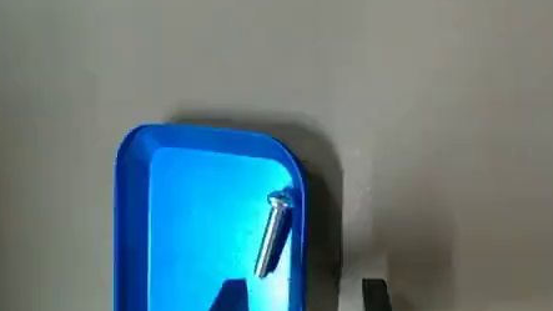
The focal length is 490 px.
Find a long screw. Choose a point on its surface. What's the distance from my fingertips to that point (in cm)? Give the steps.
Where the fingertips would meet: pixel (307, 299), depth ≈ 15.6 cm
Long screw: pixel (274, 232), depth ≈ 16.9 cm
Forward = object depth - fingertip depth = 16.9 - 15.6 = 1.3 cm
Right of the fingertips ≈ -1.2 cm
Down from the fingertips ≈ -1.9 cm
Total distance = √(forward² + right² + down²) = √(1.3² + (-1.2)² + (-1.9)²) = 2.6 cm
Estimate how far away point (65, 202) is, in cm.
23.4
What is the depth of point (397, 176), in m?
0.160
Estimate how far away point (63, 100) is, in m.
0.231
